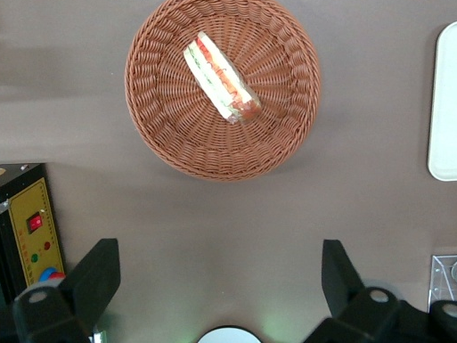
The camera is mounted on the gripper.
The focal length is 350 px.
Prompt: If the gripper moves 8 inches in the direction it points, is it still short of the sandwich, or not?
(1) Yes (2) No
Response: (1)

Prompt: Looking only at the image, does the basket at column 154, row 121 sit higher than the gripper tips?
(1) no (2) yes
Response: (2)

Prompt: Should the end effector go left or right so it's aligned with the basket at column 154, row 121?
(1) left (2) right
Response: (1)

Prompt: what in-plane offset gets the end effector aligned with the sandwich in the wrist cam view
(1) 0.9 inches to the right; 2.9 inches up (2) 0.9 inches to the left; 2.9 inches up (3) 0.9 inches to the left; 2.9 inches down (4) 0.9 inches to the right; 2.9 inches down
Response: (2)

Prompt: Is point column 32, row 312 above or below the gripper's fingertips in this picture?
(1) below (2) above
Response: (1)

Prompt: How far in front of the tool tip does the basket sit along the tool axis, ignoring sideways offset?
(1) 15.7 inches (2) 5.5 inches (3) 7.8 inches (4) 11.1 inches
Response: (1)

